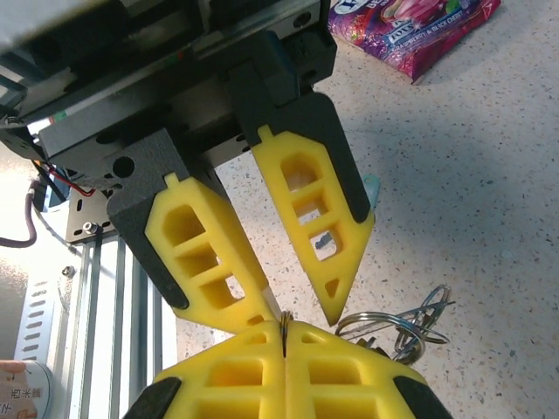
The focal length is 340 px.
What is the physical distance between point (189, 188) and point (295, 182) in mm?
34

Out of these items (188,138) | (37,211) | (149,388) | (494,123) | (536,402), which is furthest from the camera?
(37,211)

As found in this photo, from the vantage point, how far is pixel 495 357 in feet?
0.775

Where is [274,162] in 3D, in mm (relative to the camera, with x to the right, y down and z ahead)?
(-2, -14, 98)

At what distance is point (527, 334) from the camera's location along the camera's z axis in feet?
0.779

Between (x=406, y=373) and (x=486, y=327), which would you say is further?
(x=486, y=327)

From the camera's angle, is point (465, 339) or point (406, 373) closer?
point (406, 373)

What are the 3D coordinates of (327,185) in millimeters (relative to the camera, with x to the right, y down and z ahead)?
(14, -8, 101)

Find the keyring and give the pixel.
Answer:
(389, 332)

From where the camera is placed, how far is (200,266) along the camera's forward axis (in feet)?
0.354

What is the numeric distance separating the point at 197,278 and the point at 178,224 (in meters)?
0.017

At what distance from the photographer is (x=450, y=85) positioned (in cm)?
34.1

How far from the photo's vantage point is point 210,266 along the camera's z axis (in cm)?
11.3

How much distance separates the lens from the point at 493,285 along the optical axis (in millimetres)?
256

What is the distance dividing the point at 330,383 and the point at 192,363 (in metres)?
0.029

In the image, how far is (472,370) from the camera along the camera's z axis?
0.236 m

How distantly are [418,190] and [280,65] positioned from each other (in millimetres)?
242

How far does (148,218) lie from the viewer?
0.098 m
